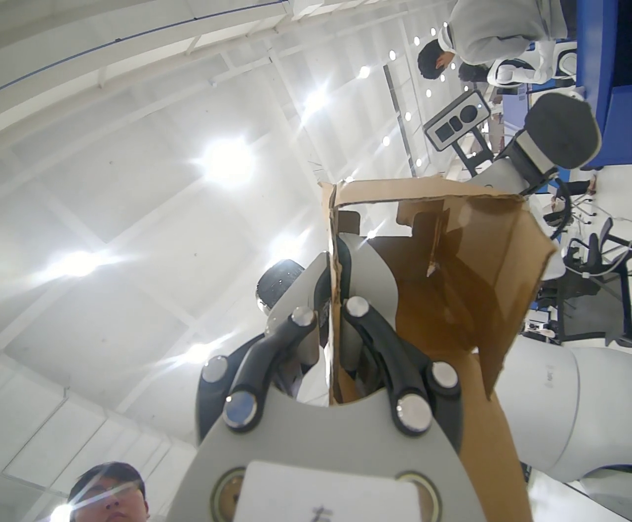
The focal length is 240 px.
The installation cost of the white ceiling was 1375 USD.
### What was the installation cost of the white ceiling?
1375 USD

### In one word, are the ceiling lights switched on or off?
On

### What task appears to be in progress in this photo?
A robotic gripper appears to be grasping a cardboard box by one of its sides.

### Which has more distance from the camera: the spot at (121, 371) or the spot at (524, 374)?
The spot at (121, 371).

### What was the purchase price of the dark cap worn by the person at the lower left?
Cannot be determined from the photo.

